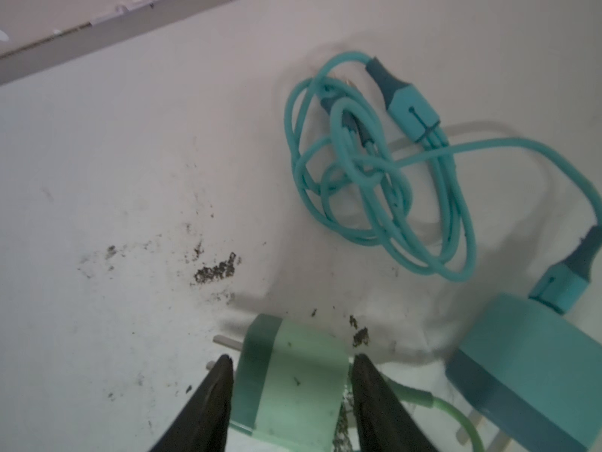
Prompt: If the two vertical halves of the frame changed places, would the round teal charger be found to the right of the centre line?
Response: no

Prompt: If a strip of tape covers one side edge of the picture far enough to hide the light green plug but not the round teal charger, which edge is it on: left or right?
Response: left

